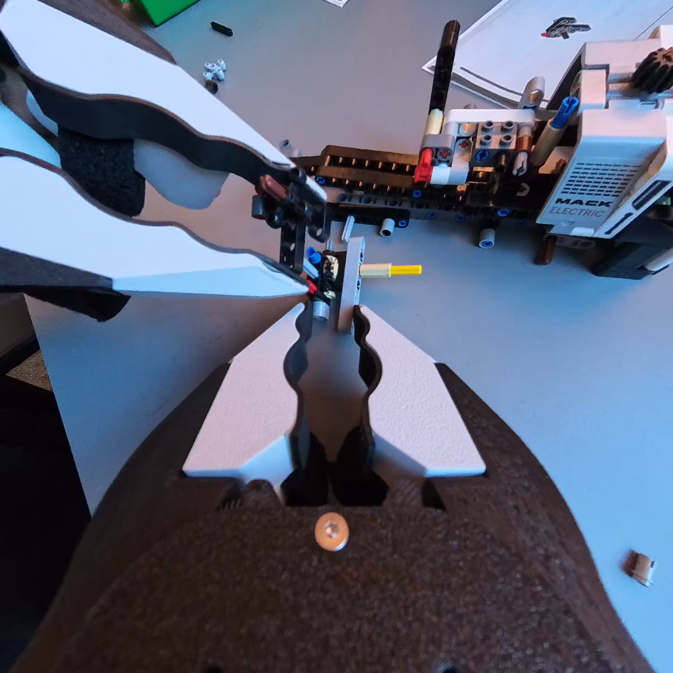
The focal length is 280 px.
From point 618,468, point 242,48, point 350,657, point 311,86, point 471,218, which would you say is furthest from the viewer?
point 242,48

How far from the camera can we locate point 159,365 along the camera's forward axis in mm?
172

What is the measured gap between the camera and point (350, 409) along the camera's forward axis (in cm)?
14.6

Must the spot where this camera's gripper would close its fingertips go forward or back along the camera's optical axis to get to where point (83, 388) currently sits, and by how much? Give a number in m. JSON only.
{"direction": "forward", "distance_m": 0.023}

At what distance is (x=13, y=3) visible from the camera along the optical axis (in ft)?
0.255

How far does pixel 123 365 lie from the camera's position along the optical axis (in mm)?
176

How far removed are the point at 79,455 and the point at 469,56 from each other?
0.367 metres

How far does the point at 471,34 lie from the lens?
21.7 cm

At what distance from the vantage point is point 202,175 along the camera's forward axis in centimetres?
12.0

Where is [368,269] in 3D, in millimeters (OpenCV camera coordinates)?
(17, -36, 150)

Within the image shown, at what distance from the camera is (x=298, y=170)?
0.104 meters

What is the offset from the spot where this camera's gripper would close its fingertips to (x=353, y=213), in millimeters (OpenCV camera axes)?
(12, -61, 22)

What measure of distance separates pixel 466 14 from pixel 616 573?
0.368 meters

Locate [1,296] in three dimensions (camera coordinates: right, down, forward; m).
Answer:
(-0.322, -0.039, 0.271)

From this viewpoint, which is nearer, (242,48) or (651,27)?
(651,27)

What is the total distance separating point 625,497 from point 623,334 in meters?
0.072

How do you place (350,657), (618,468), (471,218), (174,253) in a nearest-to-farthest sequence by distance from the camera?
1. (350,657)
2. (174,253)
3. (618,468)
4. (471,218)

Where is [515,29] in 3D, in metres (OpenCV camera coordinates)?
(0.131, -0.223, 0.206)

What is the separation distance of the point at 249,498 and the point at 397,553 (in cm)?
3.0

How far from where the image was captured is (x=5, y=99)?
9.0cm

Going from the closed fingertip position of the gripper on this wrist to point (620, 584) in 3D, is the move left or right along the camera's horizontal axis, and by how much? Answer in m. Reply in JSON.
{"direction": "right", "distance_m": 0.109}

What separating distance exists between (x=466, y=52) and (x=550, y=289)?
19.2 centimetres

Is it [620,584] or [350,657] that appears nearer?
[350,657]

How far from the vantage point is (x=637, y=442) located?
0.121 metres

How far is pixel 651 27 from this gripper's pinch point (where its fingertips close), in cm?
27.0

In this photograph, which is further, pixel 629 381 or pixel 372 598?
pixel 629 381

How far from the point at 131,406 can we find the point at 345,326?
13.5cm
